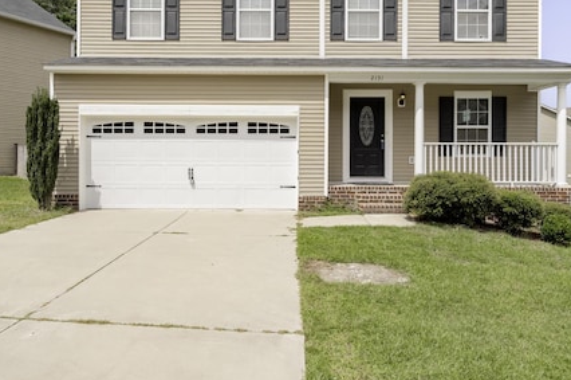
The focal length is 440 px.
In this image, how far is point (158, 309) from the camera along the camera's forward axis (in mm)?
4448

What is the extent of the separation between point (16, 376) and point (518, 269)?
5.81 metres

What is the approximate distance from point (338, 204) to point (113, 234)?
5.00 meters

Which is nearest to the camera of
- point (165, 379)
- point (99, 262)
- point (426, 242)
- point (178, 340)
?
point (165, 379)

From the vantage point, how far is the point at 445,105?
11.5 m

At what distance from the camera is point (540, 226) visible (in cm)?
825

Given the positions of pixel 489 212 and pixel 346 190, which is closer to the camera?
pixel 489 212

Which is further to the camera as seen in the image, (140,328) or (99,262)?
(99,262)

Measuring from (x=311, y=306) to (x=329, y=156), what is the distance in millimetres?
7585

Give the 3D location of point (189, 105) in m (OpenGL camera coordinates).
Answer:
(-2.27, 2.04, -10.46)

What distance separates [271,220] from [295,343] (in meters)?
5.58

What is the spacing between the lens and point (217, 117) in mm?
10495

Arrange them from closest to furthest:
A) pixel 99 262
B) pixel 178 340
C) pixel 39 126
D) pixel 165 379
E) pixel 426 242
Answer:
1. pixel 165 379
2. pixel 178 340
3. pixel 99 262
4. pixel 426 242
5. pixel 39 126

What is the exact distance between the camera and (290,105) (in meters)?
10.5

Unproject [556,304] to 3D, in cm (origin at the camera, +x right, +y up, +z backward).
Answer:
(300, -125, -478)

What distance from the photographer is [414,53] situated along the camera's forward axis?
11.2 m

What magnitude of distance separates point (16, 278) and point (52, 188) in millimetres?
5359

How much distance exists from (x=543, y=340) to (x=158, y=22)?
1099cm

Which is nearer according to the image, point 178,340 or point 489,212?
point 178,340

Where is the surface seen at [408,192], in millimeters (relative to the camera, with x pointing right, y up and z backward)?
(2608, -42, -9148)

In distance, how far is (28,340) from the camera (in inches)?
148

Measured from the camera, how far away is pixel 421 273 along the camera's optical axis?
5645 mm

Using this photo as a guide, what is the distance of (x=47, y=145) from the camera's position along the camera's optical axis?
32.4 feet
